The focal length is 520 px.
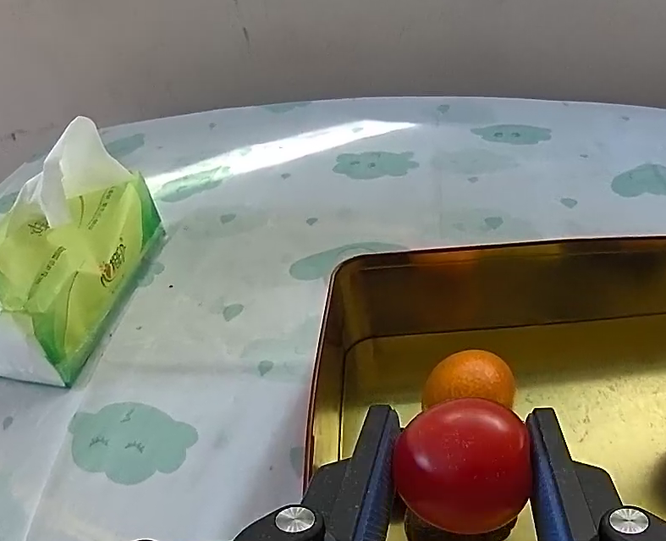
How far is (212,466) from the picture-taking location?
0.660ft

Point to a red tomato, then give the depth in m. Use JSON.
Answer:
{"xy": [463, 463], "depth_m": 0.095}

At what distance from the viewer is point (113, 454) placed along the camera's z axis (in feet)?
0.70

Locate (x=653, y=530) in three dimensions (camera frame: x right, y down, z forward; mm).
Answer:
(49, 42, 64)

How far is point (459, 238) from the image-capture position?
301 millimetres

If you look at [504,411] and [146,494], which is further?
[146,494]

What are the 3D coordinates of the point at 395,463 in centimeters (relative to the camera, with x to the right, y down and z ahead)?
(1.2, 4.1, 10.4)

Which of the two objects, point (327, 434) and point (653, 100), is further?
point (653, 100)

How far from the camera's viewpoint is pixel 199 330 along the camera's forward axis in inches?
10.61

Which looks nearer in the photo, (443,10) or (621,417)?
(621,417)

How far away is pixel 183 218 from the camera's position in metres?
0.37

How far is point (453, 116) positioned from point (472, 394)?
1.093 feet

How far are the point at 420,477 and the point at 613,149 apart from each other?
0.37 metres

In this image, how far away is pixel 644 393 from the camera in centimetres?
19.0

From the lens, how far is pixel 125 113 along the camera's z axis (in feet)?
2.36

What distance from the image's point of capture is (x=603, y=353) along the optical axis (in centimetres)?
21.1

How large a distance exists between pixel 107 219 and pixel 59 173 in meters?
0.05

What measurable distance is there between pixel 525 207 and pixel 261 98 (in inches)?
17.53

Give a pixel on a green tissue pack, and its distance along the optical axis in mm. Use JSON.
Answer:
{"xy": [56, 288], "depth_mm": 243}

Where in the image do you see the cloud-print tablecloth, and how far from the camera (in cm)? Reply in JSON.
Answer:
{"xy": [134, 441], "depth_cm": 21.7}
